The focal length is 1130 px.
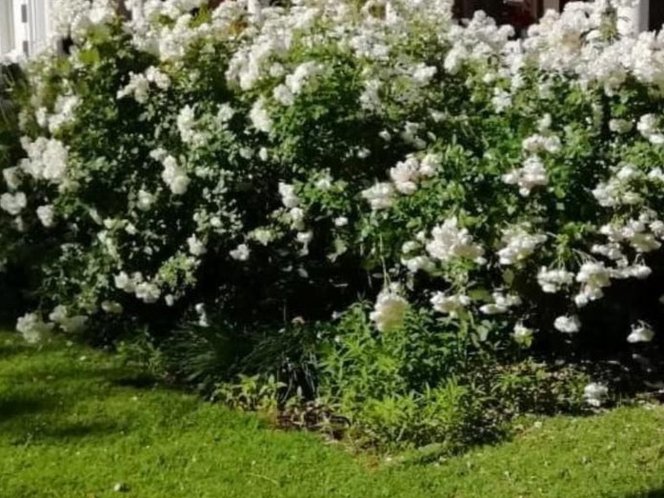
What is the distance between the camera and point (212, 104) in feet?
17.4

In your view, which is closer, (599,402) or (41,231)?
(599,402)

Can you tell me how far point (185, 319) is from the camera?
545 cm

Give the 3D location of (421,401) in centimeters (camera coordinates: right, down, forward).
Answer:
(35, 59, 442)

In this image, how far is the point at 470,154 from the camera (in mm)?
4630

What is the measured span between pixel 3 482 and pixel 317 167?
1778 mm

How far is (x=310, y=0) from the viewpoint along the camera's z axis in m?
5.76

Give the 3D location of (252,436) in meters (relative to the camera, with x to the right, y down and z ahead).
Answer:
(-0.30, 0.72, 4.45)

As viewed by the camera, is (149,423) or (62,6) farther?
(62,6)

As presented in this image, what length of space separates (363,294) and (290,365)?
60 centimetres

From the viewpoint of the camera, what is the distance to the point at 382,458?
4203mm

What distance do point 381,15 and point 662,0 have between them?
7082 millimetres

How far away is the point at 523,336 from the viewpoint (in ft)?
14.8

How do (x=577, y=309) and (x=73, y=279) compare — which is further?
(x=73, y=279)

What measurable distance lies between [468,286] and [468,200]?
38cm

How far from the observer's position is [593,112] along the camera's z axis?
14.8ft

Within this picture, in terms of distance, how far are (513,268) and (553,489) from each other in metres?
1.00

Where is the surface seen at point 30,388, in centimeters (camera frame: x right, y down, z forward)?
(-131, 61, 512)

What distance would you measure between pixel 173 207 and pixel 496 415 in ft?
5.81

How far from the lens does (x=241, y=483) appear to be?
4027 millimetres

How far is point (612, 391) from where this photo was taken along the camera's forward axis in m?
4.74
